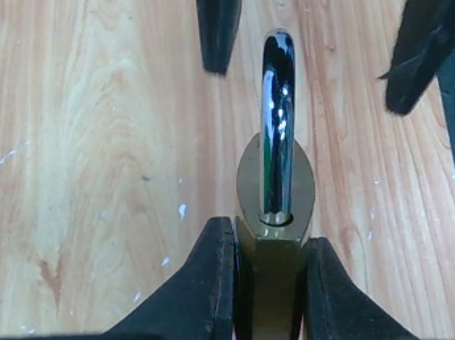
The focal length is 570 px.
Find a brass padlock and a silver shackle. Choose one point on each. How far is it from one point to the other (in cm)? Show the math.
Brass padlock: at (273, 173), depth ≈ 11.0 cm
Silver shackle: at (277, 108), depth ≈ 10.8 cm
Offset across the image ≈ 1.2 cm
Depth offset = 11.0 - 10.8 = 0.2 cm
Distance = √(offset across the image² + depth offset²) = √(1.2² + 0.2²) = 1.2 cm
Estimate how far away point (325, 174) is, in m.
0.286
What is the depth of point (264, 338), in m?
0.121
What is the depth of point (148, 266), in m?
0.276
